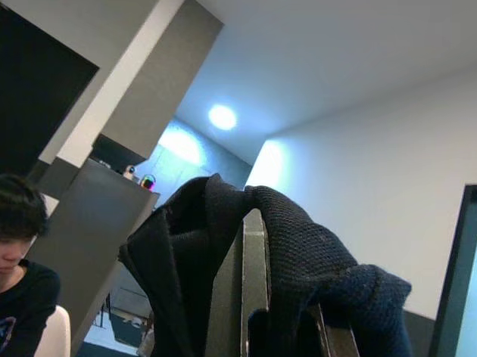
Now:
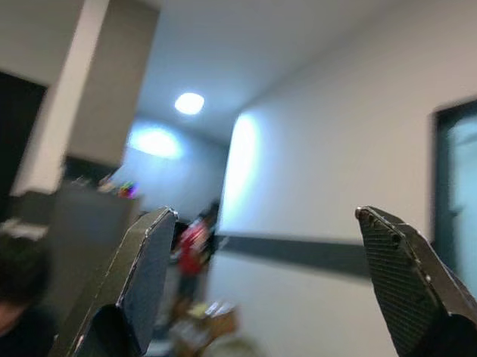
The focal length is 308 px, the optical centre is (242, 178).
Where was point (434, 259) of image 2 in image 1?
on the gripper
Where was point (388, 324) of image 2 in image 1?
on the gripper
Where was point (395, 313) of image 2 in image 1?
on the gripper
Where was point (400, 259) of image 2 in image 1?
on the gripper
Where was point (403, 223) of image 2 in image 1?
on the gripper
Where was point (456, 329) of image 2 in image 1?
on the gripper
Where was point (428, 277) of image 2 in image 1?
on the gripper
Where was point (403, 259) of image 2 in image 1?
on the gripper
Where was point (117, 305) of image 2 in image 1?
on the gripper
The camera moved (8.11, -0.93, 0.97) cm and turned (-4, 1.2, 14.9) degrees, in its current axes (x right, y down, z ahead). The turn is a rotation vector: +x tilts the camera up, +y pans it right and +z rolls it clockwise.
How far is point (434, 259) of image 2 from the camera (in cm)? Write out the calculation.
Match in image 1: it moves with the camera, so can't triangulate
Depth by eye ≈ 7.3 cm
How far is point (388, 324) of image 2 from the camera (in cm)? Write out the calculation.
Match in image 1: it moves with the camera, so can't triangulate
Depth by eye ≈ 8.6 cm
